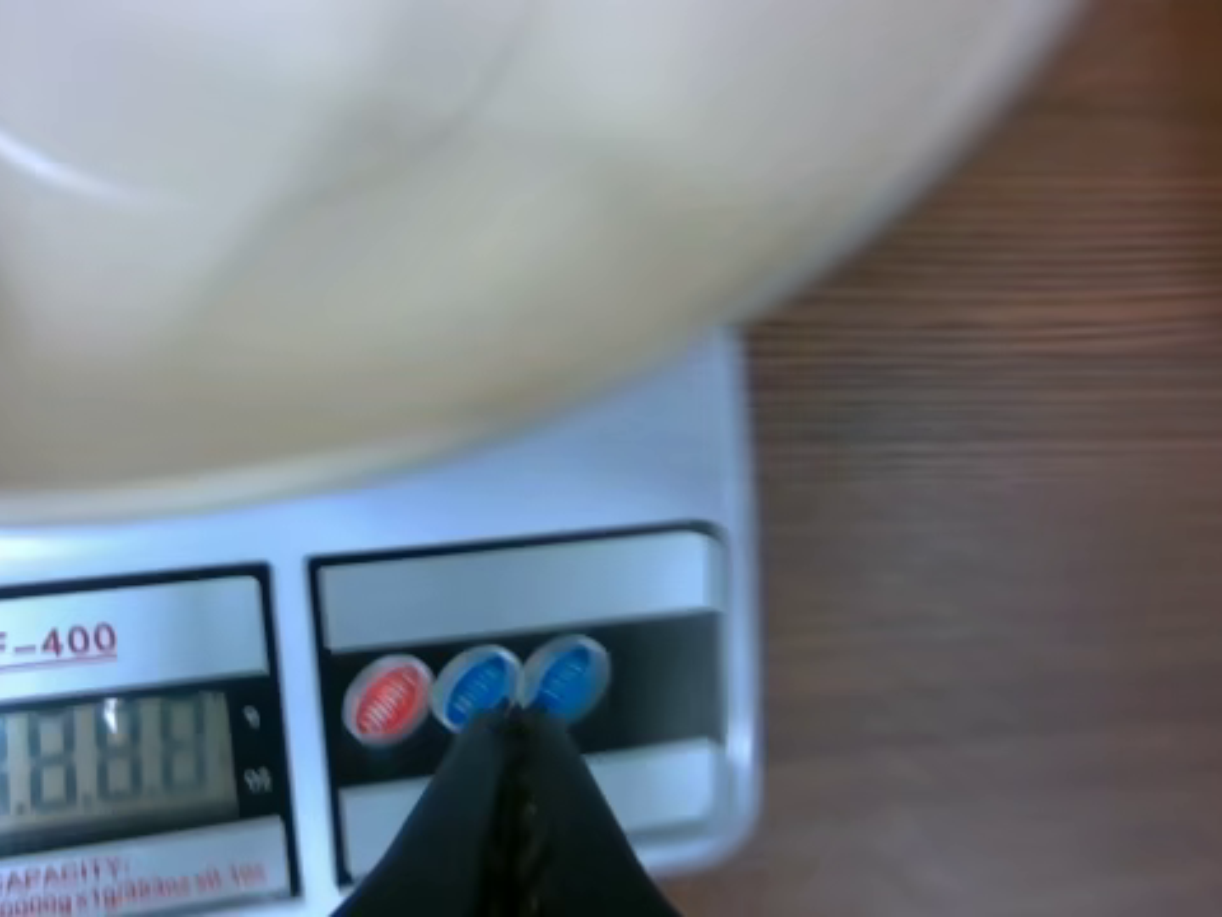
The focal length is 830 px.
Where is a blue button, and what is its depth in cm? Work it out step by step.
Position in the image: (566, 676)
Opposite edges: (525, 660), (604, 690)
Span in pixels = sqrt((604 - 525)^2 + (690 - 660)^2) = 85 px
Physical span: about 1.4 cm
Distance from the camera = focal length * physical span / span in pixels = 830 * 1.4 / 85 = 13.7 cm
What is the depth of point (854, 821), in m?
0.167
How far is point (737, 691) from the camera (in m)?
0.142
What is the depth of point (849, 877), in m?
0.166
